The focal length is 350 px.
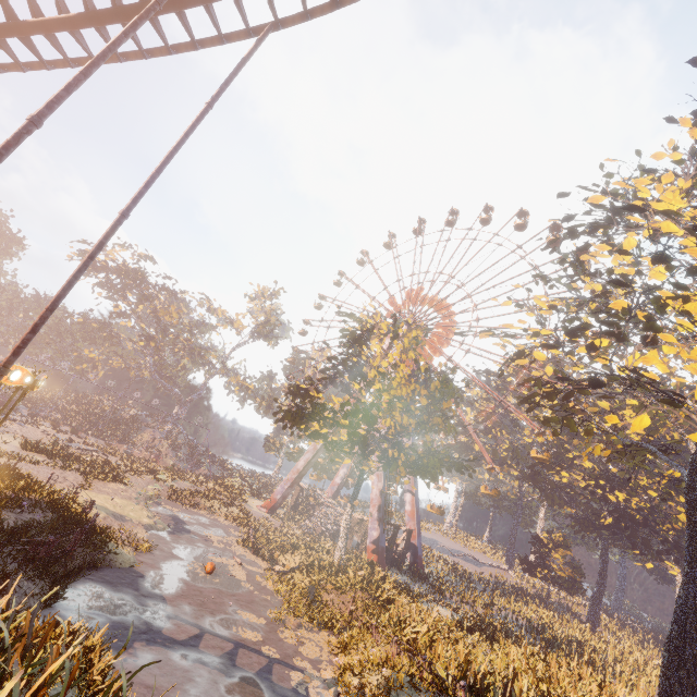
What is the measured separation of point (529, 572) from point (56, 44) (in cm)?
5474

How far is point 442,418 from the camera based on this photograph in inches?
933

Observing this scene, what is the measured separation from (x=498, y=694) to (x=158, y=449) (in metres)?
49.4

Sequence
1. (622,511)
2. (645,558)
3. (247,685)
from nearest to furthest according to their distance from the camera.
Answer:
(247,685) → (622,511) → (645,558)

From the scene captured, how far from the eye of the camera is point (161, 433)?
52.9 meters

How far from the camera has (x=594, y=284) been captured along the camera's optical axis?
74.0 feet

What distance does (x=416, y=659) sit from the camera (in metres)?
12.3

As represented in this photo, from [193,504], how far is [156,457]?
55.9ft

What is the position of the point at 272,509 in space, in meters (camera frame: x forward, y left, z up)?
(39.75, 8.63, -18.32)

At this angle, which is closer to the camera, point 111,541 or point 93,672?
point 93,672

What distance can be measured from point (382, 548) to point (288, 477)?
13923mm

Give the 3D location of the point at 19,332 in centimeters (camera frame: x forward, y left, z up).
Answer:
(7488, 7078, 339)

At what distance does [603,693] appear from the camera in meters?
14.0

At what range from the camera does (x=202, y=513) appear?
28.4 m

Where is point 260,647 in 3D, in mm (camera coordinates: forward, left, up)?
(12125, 3050, -10401)

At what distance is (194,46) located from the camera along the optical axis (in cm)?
1097

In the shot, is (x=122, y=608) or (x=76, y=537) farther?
(x=76, y=537)

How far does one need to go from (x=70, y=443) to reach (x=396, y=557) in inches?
1355

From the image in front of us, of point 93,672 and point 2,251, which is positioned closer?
point 93,672

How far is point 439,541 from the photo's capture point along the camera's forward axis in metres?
61.2

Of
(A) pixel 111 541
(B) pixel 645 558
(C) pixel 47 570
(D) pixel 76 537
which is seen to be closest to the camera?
(C) pixel 47 570

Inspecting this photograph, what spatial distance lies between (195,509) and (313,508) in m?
18.7

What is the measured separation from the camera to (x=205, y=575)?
1633 cm
